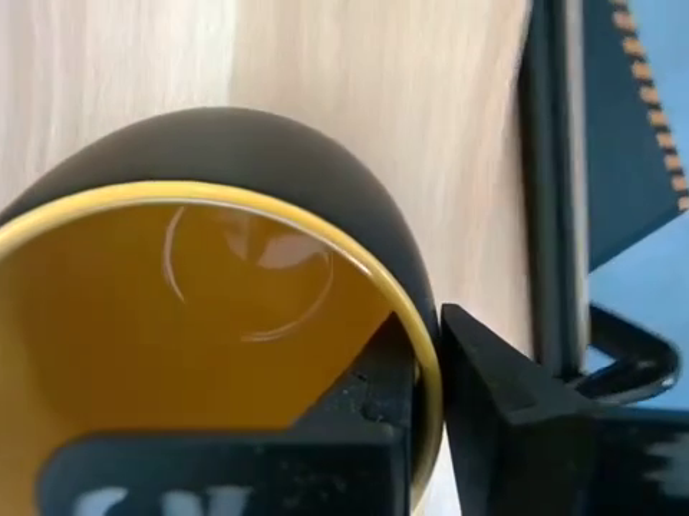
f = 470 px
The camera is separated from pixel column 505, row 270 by 204 mm.
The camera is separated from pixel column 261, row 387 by 141 mm.
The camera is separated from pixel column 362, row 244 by 71 mm.
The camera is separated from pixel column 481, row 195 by 194 mm.
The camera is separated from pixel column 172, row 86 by 169 mm.
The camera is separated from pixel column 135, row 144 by 84 mm.
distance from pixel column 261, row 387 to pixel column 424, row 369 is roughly 76 mm
